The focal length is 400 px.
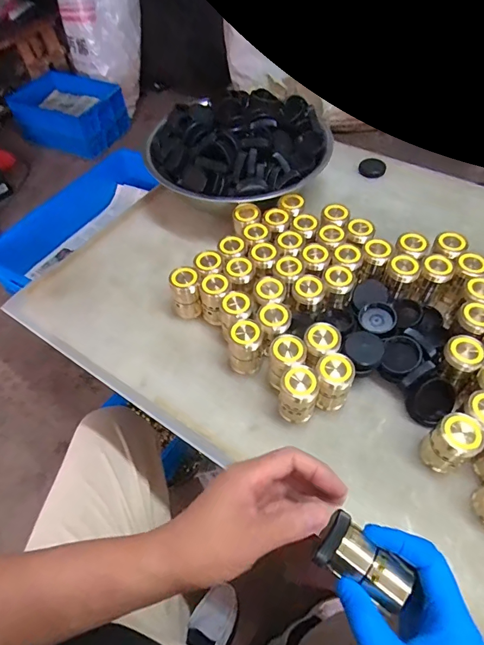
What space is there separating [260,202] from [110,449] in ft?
1.425

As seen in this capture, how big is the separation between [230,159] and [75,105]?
6.552ft

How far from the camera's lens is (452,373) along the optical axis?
435 mm

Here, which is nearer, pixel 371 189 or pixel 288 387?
pixel 288 387

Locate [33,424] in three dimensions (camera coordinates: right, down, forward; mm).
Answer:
(-666, 325, 1288)

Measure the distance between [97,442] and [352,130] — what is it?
79.46 inches

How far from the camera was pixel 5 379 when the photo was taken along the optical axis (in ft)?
4.484

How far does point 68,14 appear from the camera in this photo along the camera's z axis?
6.284ft

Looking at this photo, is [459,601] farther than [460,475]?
No

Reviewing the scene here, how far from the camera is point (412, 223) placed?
62.0 cm

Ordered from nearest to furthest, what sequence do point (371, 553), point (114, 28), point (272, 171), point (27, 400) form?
point (371, 553)
point (272, 171)
point (27, 400)
point (114, 28)

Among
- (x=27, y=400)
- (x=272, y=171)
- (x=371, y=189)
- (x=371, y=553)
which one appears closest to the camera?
(x=371, y=553)

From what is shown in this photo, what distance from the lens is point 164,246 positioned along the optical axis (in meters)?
0.610

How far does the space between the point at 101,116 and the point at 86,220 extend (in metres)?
1.275

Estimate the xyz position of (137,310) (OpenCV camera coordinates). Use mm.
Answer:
(-143, -16, 550)

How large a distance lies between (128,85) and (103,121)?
0.415 m

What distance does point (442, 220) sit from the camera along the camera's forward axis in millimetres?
620

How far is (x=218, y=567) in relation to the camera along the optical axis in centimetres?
26.8

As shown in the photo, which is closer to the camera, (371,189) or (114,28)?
(371,189)

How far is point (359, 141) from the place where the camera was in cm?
201.8

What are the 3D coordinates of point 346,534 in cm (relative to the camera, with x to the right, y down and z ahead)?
(7.9, 16.1, 30.6)

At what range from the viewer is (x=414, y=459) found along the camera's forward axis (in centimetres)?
41.0

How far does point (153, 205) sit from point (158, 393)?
33.5cm
